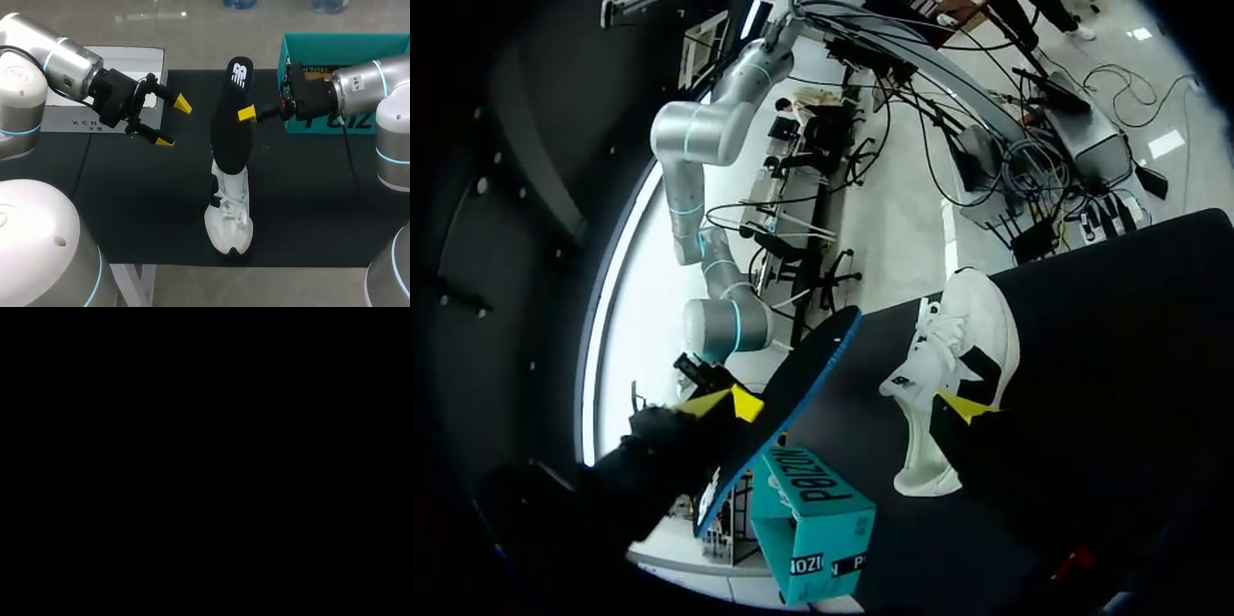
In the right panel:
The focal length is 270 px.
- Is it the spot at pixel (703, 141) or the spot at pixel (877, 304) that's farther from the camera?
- The spot at pixel (877, 304) sits farther back.
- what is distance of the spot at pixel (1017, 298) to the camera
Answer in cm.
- It's about 28 cm away.
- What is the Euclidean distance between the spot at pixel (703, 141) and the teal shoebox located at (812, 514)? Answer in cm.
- Close to 67 cm.
